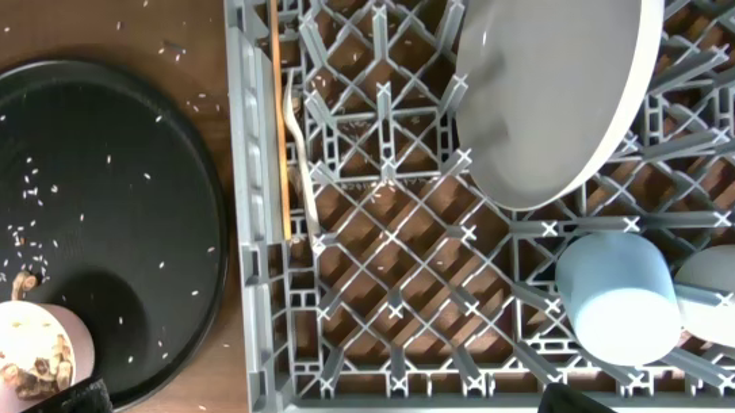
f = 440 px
width of the small blue cup at (616, 294)? about 7.3 centimeters
Which is nearer in depth, the small blue cup at (616, 294) or the large square grey plastic rack? the small blue cup
Tell me which of the white fork and the pale grey round plate sits nearer to the lens. the pale grey round plate
What distance is there between the large square grey plastic rack at (404, 257) and the thin wooden chopstick at (282, 136)? about 15.6 centimeters
